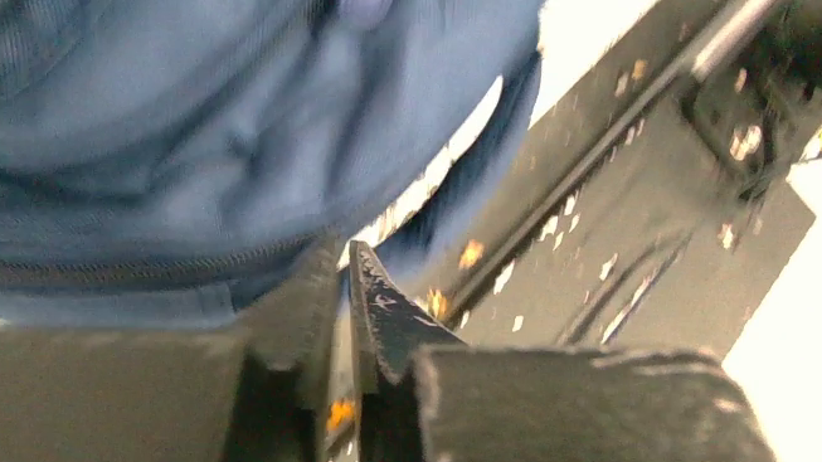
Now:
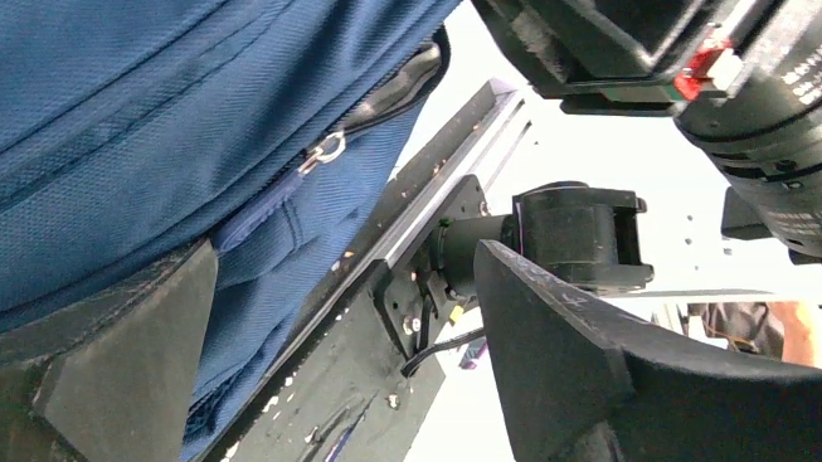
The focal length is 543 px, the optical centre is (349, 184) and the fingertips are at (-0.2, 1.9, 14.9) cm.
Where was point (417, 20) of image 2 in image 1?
out of view
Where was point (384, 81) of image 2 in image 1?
out of view
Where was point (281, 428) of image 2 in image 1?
[566, 255]
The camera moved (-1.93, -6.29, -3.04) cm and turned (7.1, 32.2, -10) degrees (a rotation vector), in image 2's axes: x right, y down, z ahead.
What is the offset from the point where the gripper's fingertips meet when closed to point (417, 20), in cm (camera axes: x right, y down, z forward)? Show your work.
Same point in image 1: out of view, so can't triangulate
Estimated depth ~ 14.5 cm
Right of the camera = (x - centre x) * depth / focal length = (417 - 349) * 14.5 / 543 = 1.8 cm
Down from the camera = (y - centre y) * depth / focal length = (20 - 184) * 14.5 / 543 = -4.4 cm
Offset = (right, down, depth) - fingertips = (1.8, -4.4, 14.5) - (-0.2, 1.9, 14.9) = (2.0, -6.3, -0.4) cm
Between the fingers? no
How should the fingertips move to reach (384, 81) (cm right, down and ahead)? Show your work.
Same point in image 1: out of view, so can't triangulate
Estimated depth ~ 15.5 cm
Right of the camera = (x - centre x) * depth / focal length = (384 - 349) * 15.5 / 543 = 1.0 cm
Down from the camera = (y - centre y) * depth / focal length = (81 - 184) * 15.5 / 543 = -2.9 cm
Offset = (right, down, depth) - fingertips = (1.0, -2.9, 15.5) - (-0.2, 1.9, 14.9) = (1.2, -4.8, 0.6) cm
Between the fingers? no
